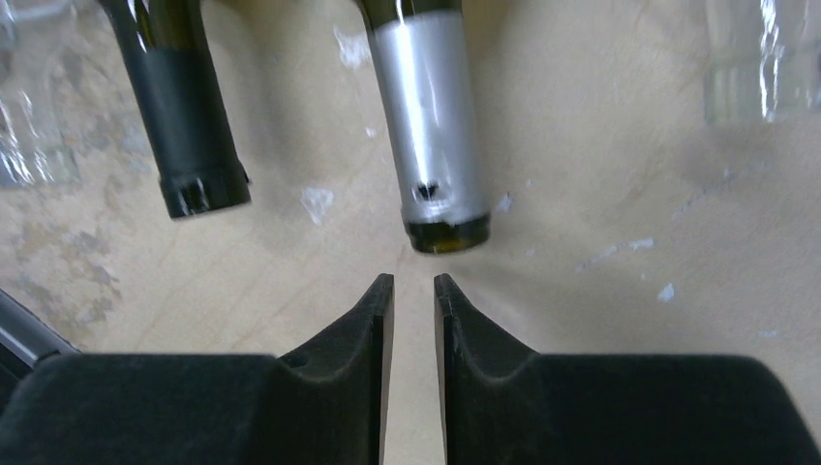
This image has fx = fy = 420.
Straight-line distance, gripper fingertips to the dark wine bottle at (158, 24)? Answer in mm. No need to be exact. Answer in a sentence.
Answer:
From the end effector fingertips to the dark wine bottle at (158, 24) it is 122 millimeters.
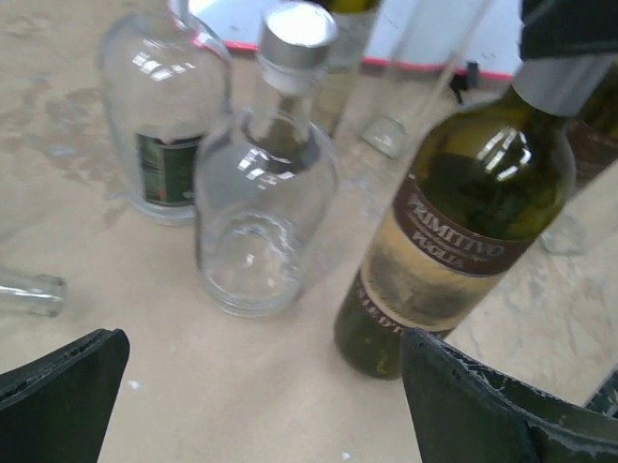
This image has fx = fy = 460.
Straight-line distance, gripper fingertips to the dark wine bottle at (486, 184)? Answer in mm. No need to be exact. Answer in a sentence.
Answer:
From the end effector fingertips to the dark wine bottle at (486, 184) it is 125 millimeters.
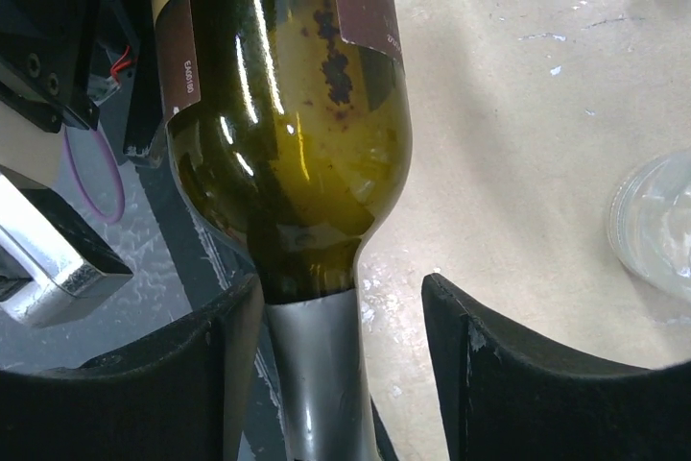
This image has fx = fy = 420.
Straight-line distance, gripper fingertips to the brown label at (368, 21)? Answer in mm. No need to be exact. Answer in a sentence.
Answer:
From the end effector fingertips to the brown label at (368, 21) it is 83 millimeters.
